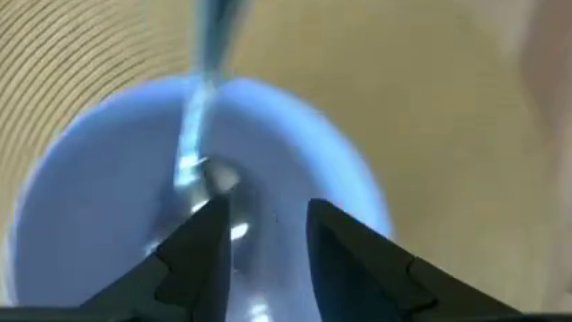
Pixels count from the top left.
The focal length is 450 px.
- the pale lilac bowl at (98, 209) L-R distance from jaws: Left: 0.07 meters
- the round woven placemat at (2, 73) depth: 0.25 meters
- the metal spoon at (208, 73) lateral displacement from the gripper axis: Left: 0.02 meters
- the metal spoon at (208, 73) vert. offset from the gripper axis, wrist cam: Up: 0.02 meters
- the round woven placemat at (2, 73) L-R distance from jaws: Left: 0.14 meters
- measured depth of the metal spoon at (208, 73): 0.18 meters
- forward gap from the gripper tips along the gripper's pointing direction to the pale lilac bowl at (98, 209): 0.08 meters
